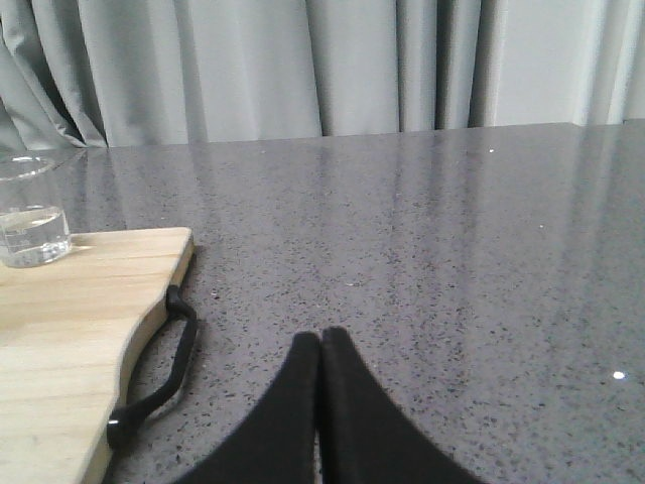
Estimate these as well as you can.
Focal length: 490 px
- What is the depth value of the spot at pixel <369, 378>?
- about 0.091 metres
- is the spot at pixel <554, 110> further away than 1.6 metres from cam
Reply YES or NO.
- NO
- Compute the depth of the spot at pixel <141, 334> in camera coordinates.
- about 0.258 metres
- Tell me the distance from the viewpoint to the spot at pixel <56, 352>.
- about 0.237 metres
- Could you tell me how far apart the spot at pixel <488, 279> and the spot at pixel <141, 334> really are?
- about 0.212 metres
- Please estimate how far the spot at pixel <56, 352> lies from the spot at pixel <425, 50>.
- about 0.579 metres
